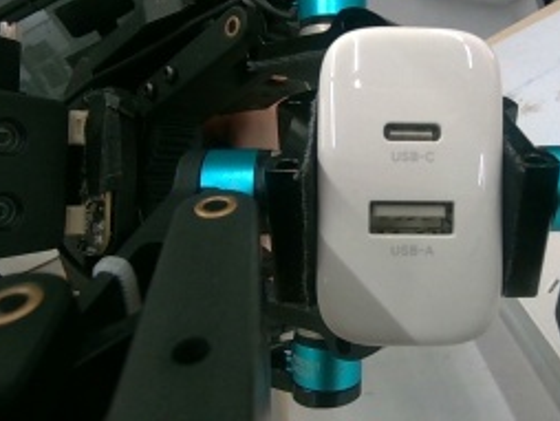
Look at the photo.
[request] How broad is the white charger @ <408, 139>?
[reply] 3.4 cm
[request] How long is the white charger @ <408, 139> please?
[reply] 6.0 cm
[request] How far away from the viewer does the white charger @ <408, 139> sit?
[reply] 9.0 cm
